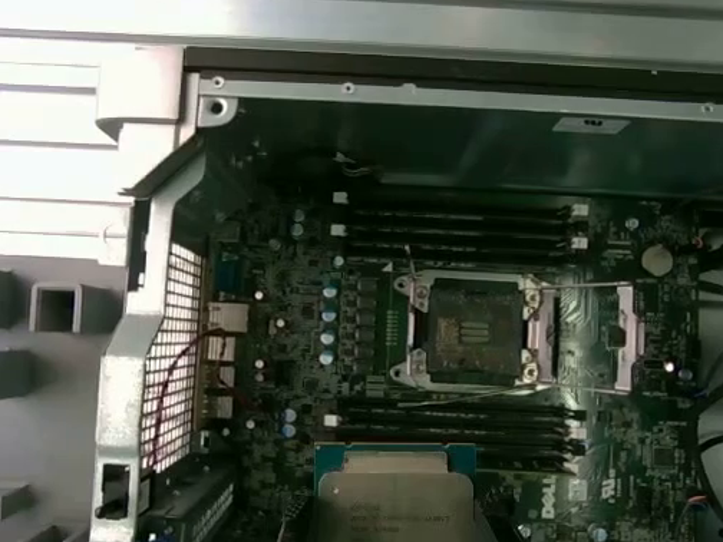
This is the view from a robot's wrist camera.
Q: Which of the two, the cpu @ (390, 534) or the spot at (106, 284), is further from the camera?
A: the spot at (106, 284)
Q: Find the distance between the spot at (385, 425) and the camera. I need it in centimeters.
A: 34.9cm
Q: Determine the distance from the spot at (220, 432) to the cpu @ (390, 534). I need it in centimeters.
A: 21.8cm
